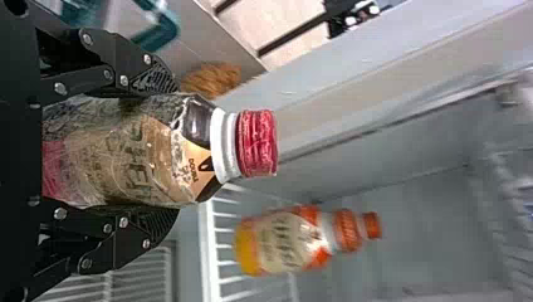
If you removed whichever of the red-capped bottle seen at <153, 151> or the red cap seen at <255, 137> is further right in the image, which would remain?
the red-capped bottle
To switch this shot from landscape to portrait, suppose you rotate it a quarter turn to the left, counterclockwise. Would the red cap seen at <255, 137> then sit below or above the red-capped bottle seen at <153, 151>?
above
